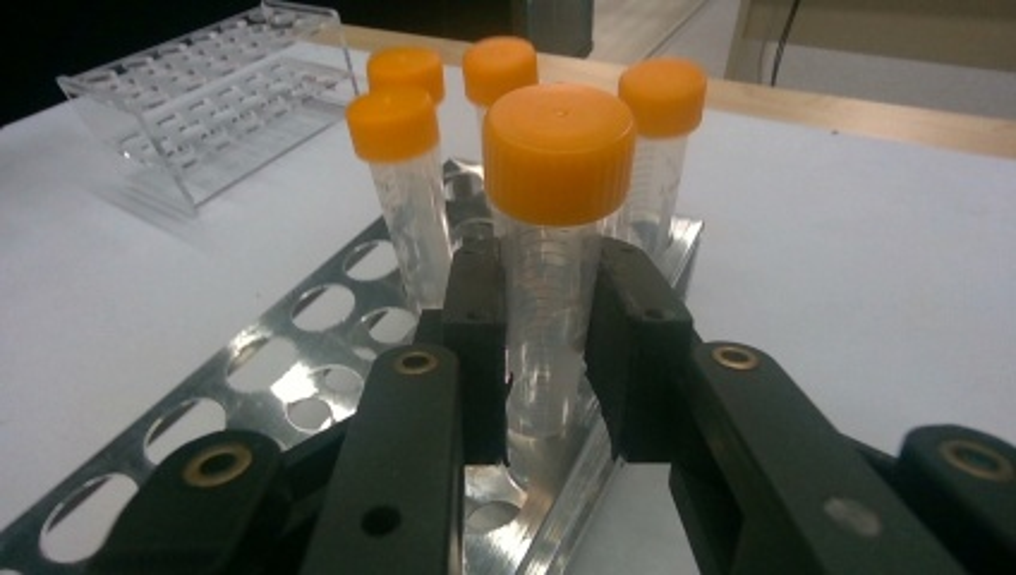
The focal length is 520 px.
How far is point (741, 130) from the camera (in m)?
0.350
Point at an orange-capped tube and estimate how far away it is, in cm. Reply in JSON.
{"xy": [535, 152], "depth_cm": 6.3}
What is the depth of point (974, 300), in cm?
23.0
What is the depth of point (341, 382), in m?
0.132
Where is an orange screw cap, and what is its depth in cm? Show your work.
Location: (499, 58)
Opposite edges: (466, 82), (533, 49)
Size in pixels = √((533 - 466)² + (82 - 49)²) = 75 px
Real size ≈ 2.0 cm
Depth = focal length · real size / size in pixels = 520 · 2.0 / 75 = 13.9 cm
